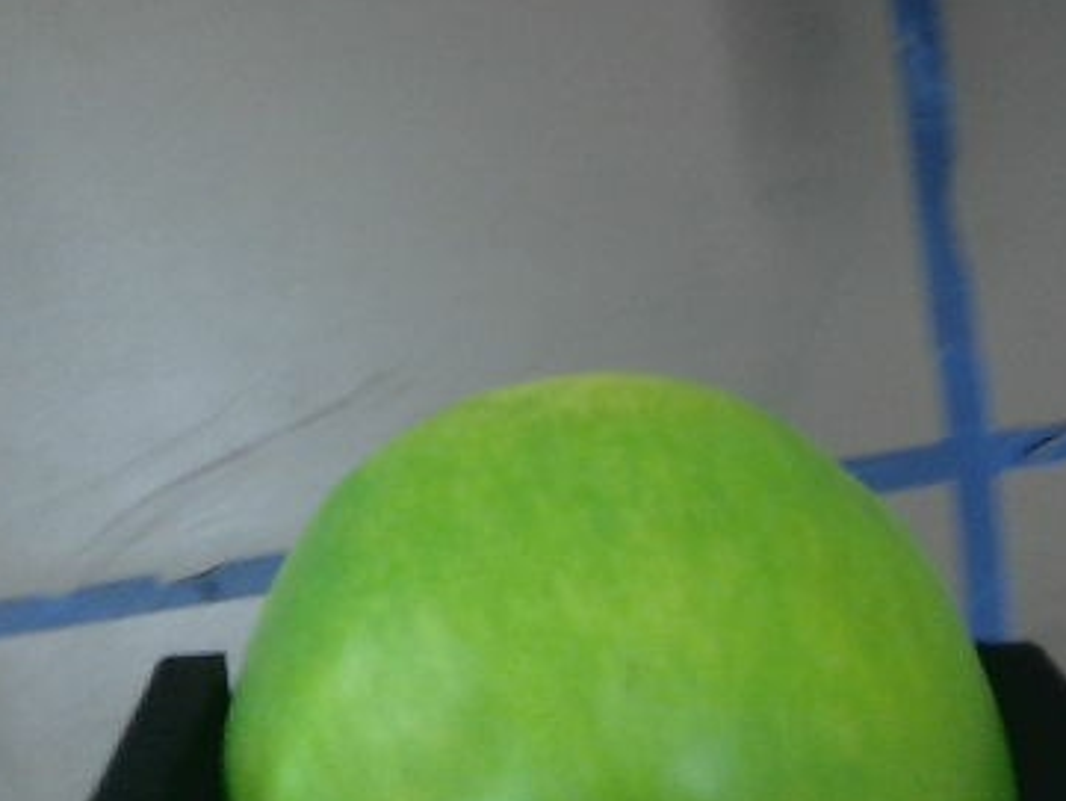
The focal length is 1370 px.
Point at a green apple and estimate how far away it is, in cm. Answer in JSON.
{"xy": [597, 651], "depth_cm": 11.8}
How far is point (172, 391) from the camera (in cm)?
31.9
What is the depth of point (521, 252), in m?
0.31
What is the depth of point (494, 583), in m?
0.12
